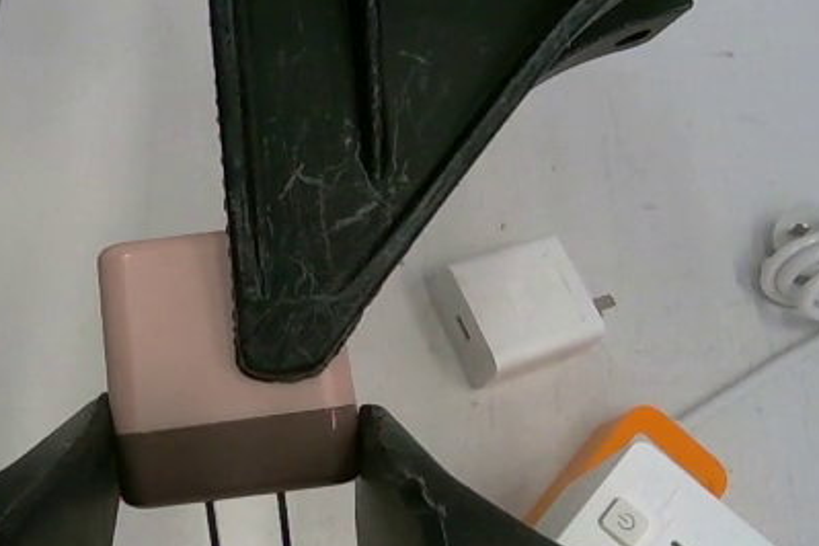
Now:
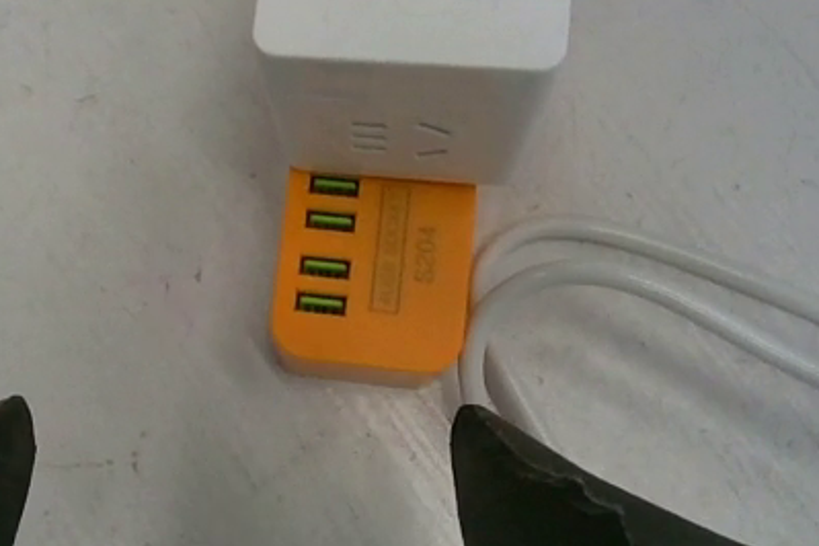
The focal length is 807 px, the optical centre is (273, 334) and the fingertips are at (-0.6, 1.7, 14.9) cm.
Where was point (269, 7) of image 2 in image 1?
[569, 540]
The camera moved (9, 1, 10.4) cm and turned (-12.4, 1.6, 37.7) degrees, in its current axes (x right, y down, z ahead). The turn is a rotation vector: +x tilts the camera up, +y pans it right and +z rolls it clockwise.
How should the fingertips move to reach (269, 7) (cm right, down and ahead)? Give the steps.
Match in image 1: (569, 540)
Lens distortion: small
Corrected for the turn = (569, 540) rotated by (12.4, -1.6, -37.7) degrees = (552, 161)
Disparity in x = 552 - 269 = 283 px
Pixels from centre = 552 - 273 = 279 px
Depth = (focal length * move right - pixels from centre * move ahead) / disparity = (807 * 9 - 279 * 10.4) / 283 = (7263 - 2901.6) / 283 = 4361.4 / 283 = 15.4 cm
Right of the camera = (x - centre x) * depth / focal length = (269 - 273) * 15.4 / 807 = -0.1 cm
Down from the camera = (y - centre y) * depth / focal length = (7 - 334) * 15.4 / 807 = -6.2 cm
Offset = (right, down, depth) - fingertips = (-0.1, -6.2, 15.4) - (-0.6, 1.7, 14.9) = (0.5, -7.9, 0.5) cm
Between the fingers? no
